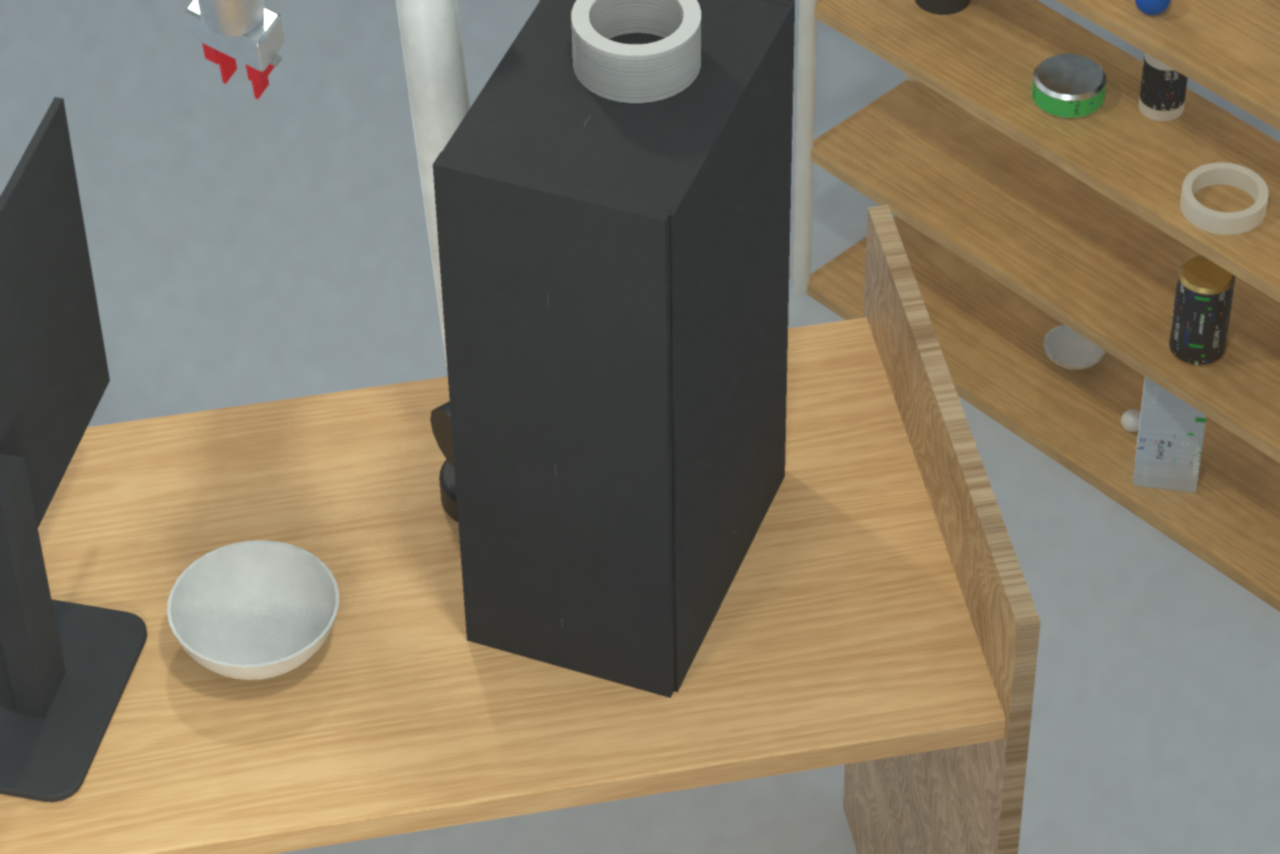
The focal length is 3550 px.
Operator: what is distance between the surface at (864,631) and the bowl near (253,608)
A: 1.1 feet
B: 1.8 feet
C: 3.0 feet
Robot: B: 1.8 feet
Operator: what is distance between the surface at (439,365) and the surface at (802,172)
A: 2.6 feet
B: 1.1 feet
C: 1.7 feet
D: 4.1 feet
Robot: C: 1.7 feet
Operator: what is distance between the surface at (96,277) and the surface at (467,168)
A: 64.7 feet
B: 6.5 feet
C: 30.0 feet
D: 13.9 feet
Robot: B: 6.5 feet
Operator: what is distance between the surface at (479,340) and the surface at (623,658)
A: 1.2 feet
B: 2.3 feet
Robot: A: 1.2 feet
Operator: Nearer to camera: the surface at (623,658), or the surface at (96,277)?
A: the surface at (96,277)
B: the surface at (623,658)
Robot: B: the surface at (623,658)
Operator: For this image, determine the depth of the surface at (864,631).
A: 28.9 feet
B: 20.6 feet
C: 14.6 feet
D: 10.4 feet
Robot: D: 10.4 feet
